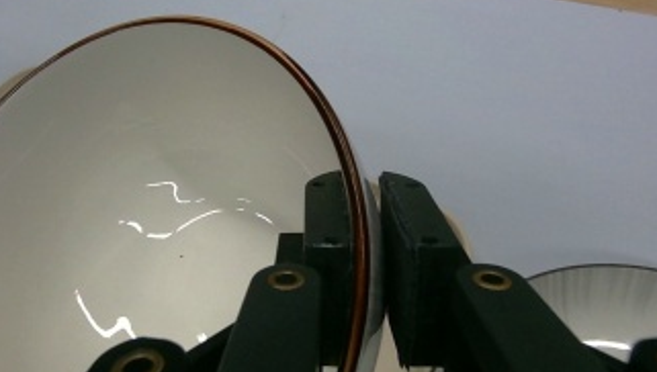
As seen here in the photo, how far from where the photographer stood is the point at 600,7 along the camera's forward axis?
0.367m

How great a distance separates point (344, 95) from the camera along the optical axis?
1.037ft

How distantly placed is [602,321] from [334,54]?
0.810 feet

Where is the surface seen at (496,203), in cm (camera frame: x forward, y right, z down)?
(25.2, 9.5, 1.0)

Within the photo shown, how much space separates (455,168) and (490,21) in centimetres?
14.9

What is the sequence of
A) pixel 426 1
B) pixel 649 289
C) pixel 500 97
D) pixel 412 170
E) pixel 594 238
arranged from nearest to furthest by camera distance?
pixel 649 289 < pixel 594 238 < pixel 412 170 < pixel 500 97 < pixel 426 1

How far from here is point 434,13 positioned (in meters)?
0.359

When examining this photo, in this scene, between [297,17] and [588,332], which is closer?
[588,332]

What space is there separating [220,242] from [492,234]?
0.532 ft

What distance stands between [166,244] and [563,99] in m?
0.268

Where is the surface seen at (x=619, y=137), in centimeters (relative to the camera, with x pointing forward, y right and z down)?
(26.9, 17.6, -2.9)

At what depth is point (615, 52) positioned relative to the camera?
0.311m

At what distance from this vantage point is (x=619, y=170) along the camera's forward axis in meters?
0.255

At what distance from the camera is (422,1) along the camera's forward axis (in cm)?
37.1

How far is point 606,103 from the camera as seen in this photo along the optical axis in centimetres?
28.5

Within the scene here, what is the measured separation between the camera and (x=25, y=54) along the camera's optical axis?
391 mm

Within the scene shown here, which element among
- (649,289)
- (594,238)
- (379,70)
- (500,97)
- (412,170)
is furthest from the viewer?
(379,70)

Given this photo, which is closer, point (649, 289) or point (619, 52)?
point (649, 289)

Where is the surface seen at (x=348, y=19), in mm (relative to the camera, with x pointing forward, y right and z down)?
(367, 17, -138)

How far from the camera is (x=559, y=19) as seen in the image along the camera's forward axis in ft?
1.107

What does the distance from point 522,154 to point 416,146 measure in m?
0.063

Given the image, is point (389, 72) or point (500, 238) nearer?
point (500, 238)

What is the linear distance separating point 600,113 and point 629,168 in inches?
1.72
